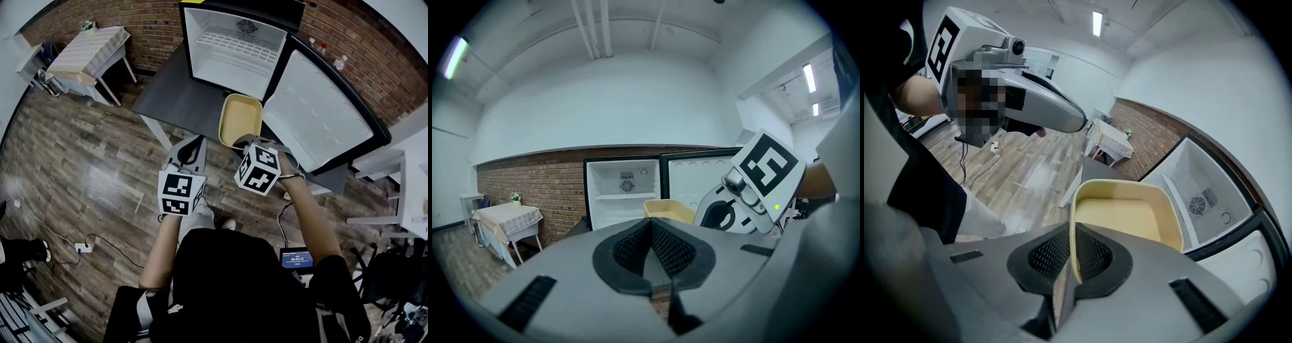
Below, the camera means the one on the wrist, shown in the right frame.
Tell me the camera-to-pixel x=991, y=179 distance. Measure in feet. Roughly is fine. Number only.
3
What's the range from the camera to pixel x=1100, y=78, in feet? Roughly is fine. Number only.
9
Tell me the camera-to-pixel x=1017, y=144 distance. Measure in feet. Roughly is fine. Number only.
5
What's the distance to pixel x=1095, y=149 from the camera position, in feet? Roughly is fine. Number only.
5
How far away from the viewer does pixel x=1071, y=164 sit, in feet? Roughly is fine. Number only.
6
